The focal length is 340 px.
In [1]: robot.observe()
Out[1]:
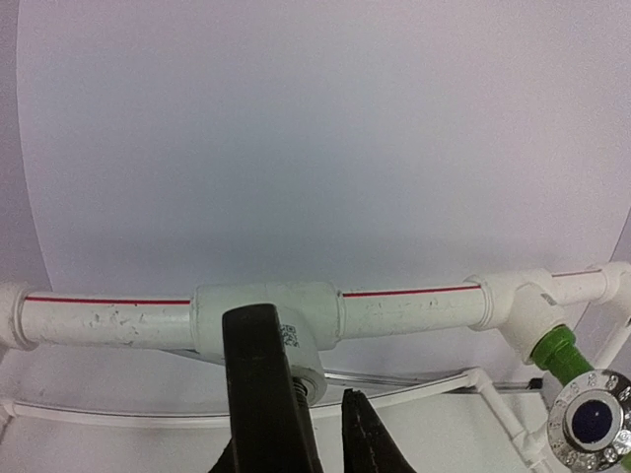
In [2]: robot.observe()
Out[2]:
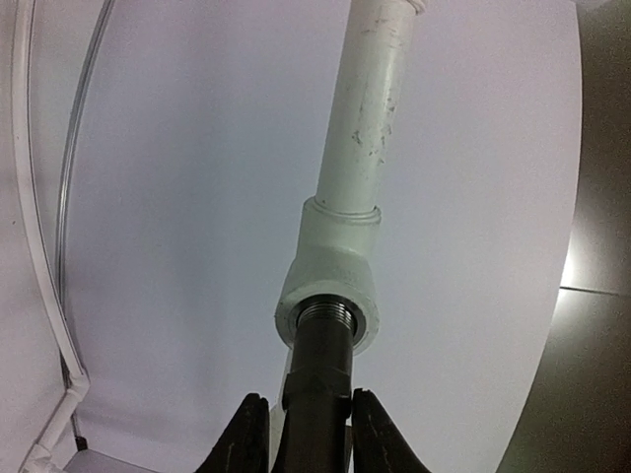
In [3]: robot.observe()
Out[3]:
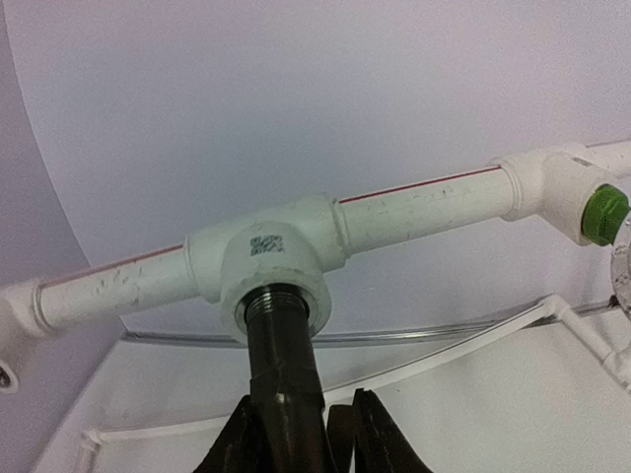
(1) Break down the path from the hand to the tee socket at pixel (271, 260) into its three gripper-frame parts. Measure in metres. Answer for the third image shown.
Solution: The fingertips need to go 0.014 m left, 0.032 m up and 0.034 m forward.
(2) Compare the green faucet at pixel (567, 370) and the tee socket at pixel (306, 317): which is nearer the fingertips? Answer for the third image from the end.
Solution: Should be the tee socket.
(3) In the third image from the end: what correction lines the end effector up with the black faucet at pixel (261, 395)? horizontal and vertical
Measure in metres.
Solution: Just 0.011 m left and 0.036 m up.
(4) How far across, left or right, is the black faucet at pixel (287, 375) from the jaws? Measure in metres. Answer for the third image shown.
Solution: Probably 0.008 m left.
